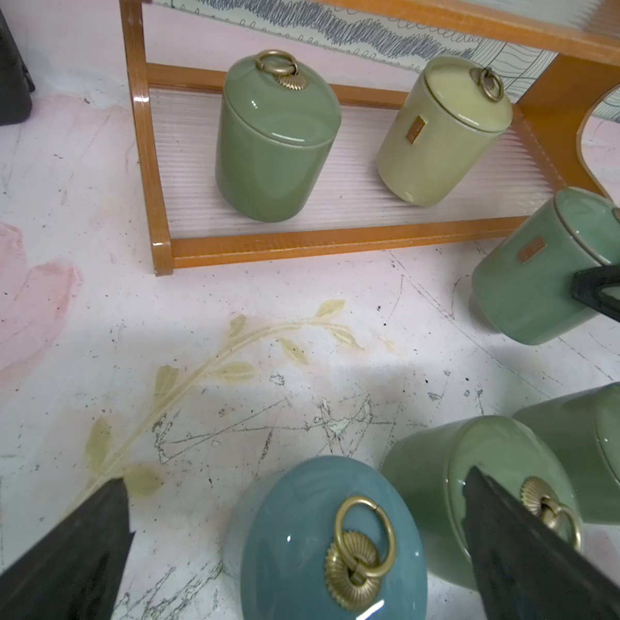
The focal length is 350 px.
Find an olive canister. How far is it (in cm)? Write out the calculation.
Pixel: (455, 112)
Edge pixels: (401, 108), (482, 154)
Apparent size = √((482 - 401)² + (154 - 108)²) = 93 px
True size ≈ 7.3 cm
Distance from the camera = focal length × true size / apparent size = 350 × 7.3 / 93 = 27.5 cm
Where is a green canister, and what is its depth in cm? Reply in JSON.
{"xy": [431, 459], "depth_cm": 18.2}
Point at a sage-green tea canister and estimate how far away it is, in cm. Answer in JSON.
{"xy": [280, 108], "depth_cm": 20.0}
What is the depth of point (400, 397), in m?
0.257
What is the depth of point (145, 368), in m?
0.213
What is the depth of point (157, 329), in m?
0.225
